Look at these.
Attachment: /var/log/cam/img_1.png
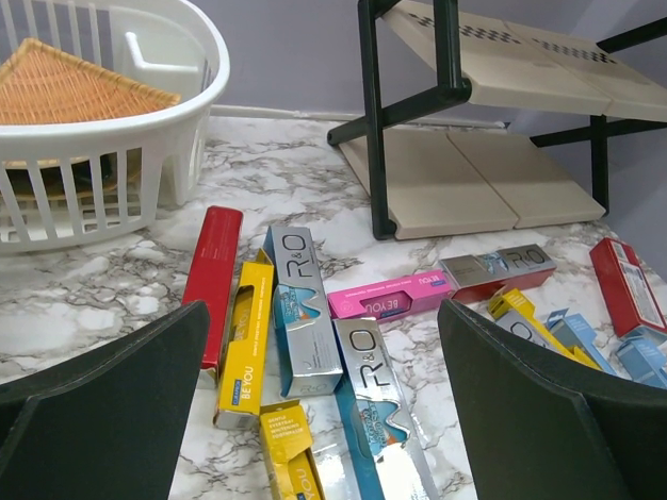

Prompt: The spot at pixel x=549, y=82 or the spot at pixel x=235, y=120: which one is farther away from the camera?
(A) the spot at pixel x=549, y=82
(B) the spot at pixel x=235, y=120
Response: B

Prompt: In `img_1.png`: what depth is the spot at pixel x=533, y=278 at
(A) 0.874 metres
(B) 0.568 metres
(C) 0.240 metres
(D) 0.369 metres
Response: B

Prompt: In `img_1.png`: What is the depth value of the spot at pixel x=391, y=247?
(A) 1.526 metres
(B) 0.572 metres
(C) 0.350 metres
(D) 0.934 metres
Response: B

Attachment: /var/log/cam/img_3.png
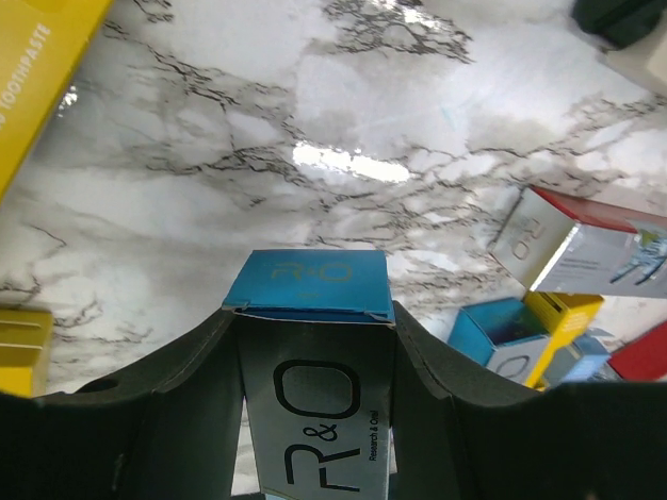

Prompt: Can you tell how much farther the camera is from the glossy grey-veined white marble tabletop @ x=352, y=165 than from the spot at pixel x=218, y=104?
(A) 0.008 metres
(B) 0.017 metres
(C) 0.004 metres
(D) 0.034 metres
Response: D

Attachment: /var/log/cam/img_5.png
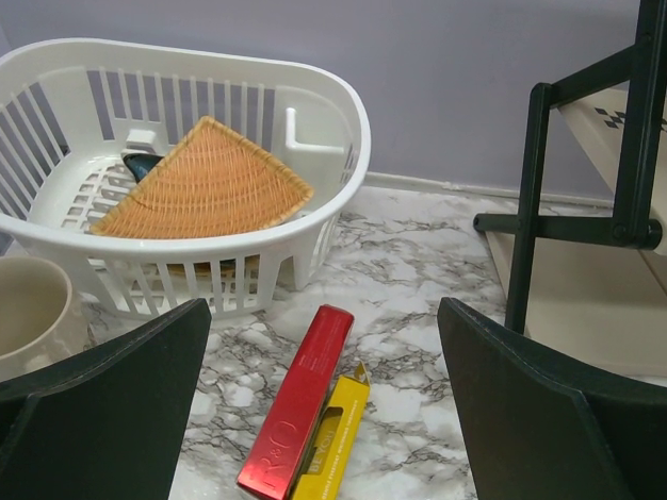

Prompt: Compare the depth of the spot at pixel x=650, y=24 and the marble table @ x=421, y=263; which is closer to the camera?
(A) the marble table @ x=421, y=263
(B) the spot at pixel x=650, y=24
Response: B

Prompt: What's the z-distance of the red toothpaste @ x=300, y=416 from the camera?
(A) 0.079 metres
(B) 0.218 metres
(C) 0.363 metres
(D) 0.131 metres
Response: C

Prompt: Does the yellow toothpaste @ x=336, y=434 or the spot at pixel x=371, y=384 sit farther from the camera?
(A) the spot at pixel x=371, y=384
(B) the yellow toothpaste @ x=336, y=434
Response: A

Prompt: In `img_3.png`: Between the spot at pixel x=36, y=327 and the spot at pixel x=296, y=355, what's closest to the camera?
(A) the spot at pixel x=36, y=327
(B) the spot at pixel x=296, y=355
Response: B

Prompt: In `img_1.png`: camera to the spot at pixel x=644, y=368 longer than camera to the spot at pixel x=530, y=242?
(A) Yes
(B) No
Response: B

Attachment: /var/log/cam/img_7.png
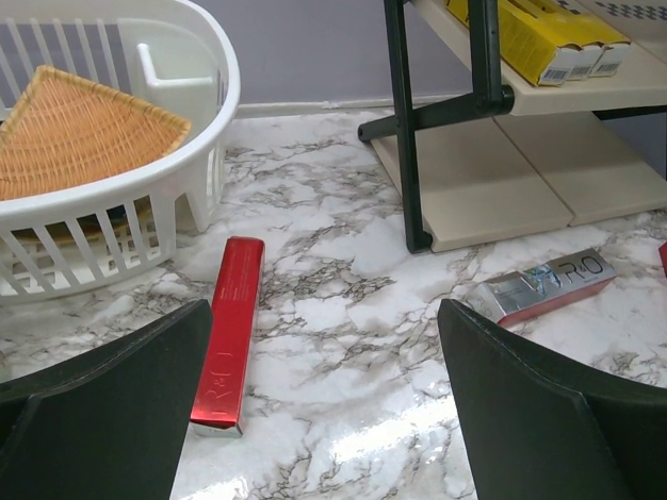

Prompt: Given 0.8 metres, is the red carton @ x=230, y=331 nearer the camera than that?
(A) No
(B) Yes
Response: B

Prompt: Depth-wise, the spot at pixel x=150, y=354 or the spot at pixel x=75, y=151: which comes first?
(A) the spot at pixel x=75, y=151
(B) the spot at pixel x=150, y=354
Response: B

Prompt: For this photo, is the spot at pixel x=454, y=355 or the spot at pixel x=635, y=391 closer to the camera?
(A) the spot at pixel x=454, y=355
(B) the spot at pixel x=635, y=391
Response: B

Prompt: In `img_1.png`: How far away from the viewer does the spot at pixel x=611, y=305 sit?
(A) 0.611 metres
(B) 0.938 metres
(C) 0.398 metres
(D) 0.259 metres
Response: A

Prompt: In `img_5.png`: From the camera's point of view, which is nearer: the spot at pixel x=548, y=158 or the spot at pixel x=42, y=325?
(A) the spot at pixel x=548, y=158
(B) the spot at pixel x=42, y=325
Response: B

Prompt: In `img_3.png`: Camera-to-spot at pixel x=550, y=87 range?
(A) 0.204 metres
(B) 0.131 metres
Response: A

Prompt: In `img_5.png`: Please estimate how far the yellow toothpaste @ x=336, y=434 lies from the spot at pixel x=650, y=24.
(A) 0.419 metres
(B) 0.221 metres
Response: A

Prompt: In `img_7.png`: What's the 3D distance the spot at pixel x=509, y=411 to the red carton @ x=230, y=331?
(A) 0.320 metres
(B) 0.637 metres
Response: A

